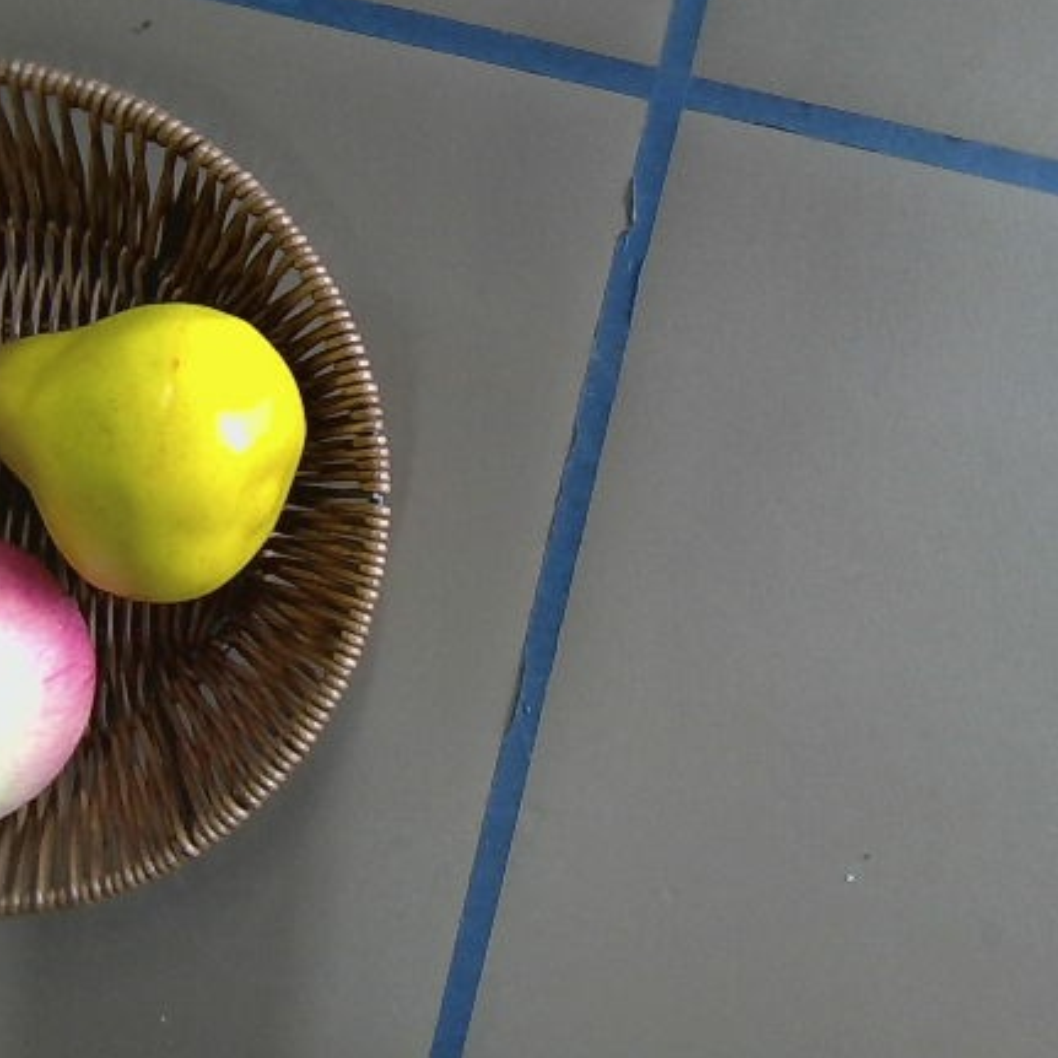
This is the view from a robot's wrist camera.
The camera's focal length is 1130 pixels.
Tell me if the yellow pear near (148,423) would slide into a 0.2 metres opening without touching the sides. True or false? True
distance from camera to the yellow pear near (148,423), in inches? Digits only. 10.5
